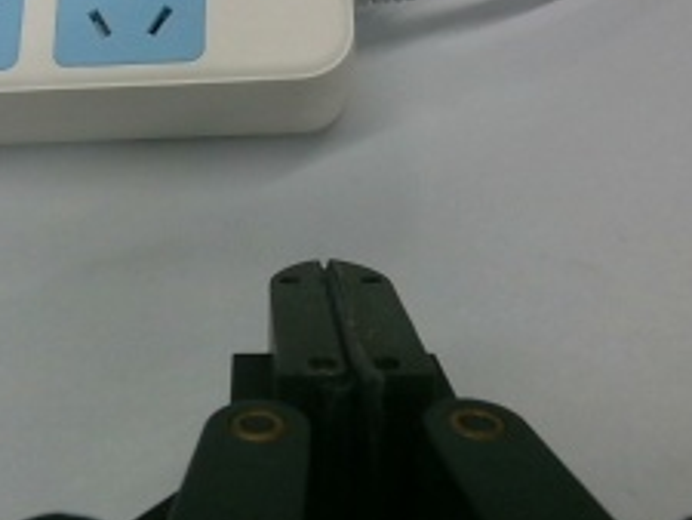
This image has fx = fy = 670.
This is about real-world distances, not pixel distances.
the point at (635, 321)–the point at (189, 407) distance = 108 mm
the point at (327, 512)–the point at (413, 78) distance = 128 mm
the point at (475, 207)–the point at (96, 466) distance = 111 mm
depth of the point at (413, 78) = 180 mm
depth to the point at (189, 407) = 154 mm
